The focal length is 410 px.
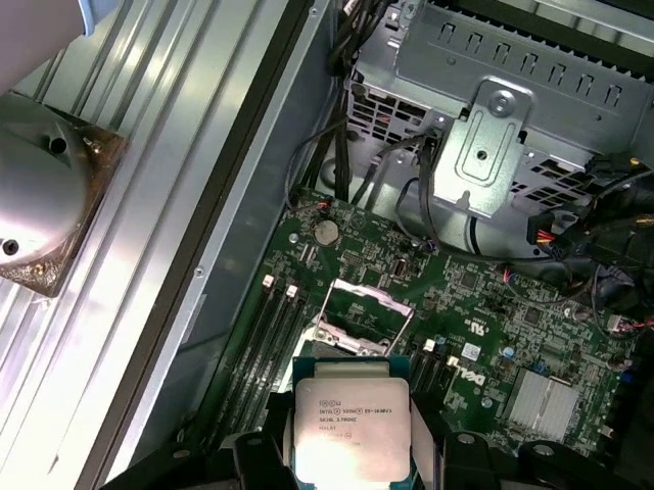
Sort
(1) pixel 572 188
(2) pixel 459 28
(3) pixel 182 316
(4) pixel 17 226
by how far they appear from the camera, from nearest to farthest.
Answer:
(3) pixel 182 316 → (2) pixel 459 28 → (1) pixel 572 188 → (4) pixel 17 226

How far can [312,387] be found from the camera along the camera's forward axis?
0.145m

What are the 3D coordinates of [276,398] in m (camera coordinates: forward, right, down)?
(0.144, -0.018, 0.053)

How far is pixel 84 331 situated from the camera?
1.175ft

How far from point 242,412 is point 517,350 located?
22.8 centimetres

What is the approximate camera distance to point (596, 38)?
0.848ft

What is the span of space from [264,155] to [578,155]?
20.1 centimetres

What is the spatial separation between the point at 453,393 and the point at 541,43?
0.856ft

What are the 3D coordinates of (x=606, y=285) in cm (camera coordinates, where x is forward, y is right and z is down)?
(32.0, 22.4, 2.8)

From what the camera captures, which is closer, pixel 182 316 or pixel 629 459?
pixel 182 316

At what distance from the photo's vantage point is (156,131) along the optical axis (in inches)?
14.61

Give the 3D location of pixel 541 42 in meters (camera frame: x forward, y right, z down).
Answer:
(0.261, 0.140, -0.136)

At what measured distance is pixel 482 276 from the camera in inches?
13.02

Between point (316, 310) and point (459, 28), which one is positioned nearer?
point (459, 28)

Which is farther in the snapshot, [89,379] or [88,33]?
[89,379]

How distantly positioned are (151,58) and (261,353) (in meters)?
0.292

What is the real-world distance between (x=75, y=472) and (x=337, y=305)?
274 mm

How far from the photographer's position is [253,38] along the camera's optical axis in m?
0.374

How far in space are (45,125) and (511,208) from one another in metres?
0.402

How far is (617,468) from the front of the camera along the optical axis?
30.5cm

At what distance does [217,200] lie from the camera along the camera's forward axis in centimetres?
18.9

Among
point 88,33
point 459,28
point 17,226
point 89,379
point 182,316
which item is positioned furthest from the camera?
point 89,379

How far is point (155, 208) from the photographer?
1.199ft
